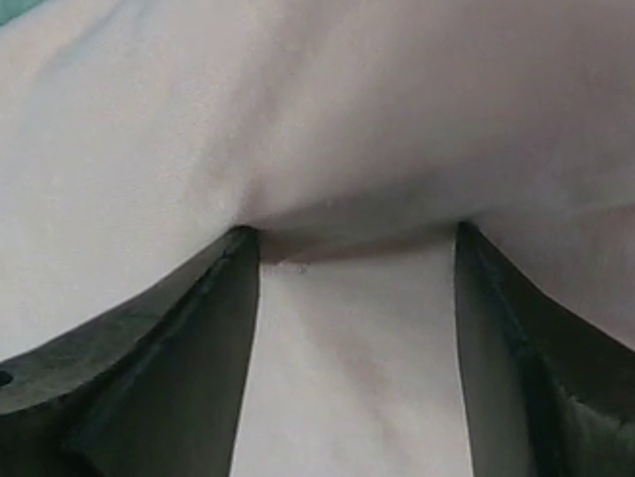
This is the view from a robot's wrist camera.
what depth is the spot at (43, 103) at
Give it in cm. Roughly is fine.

Close to 17 cm.

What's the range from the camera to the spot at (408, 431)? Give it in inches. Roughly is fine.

Roughly 7 in.

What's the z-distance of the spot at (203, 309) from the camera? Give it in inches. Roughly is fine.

The spot at (203, 309) sits about 4 in away.

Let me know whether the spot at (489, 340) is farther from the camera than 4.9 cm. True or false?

True

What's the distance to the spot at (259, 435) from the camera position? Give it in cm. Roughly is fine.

Close to 20 cm.

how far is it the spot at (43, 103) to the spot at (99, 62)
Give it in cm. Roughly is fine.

The distance is about 2 cm.

